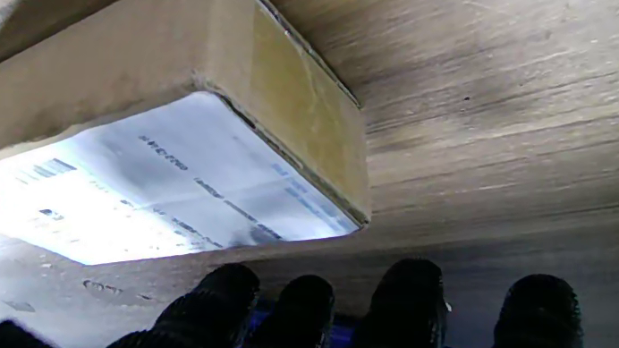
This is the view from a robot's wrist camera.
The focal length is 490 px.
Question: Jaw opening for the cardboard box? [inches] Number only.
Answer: 3

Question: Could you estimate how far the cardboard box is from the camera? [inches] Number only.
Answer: 4

